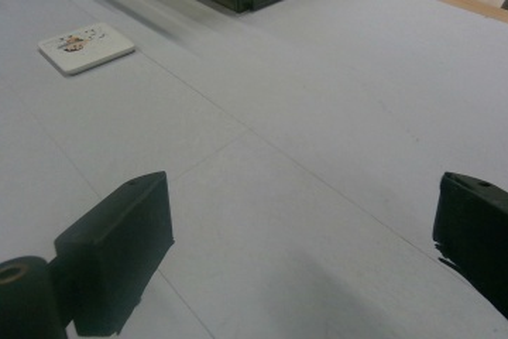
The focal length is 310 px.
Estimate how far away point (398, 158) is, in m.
0.186
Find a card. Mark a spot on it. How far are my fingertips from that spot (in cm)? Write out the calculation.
Where the fingertips would meet: pixel (298, 187), depth: about 11.2 cm
Card: pixel (86, 47), depth: about 24.4 cm
Ahead = object depth - fingertip depth = 24.4 - 11.2 = 13.2 cm
Right of the fingertips: about -15.9 cm
Down from the fingertips: about -10.4 cm
Distance = sqrt(ahead^2 + right^2 + down^2) = sqrt(13.2^2 + (-15.9)^2 + (-10.4)^2) = 23.1 cm
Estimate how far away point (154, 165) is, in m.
0.175
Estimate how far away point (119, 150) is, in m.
0.182
